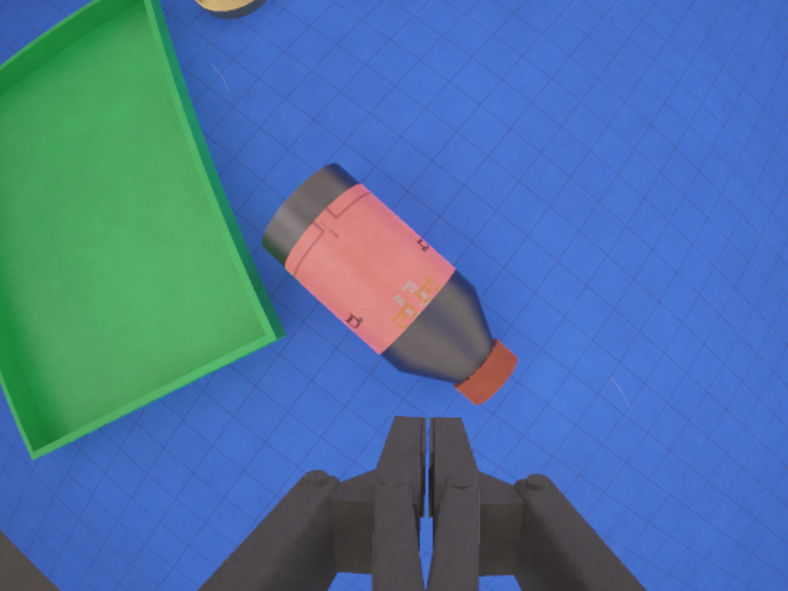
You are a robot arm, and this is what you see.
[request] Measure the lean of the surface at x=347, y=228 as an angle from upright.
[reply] 79°
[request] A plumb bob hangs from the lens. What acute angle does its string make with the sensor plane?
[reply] 88°
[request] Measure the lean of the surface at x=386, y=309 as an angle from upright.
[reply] 71°
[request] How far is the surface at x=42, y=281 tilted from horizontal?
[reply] 0°
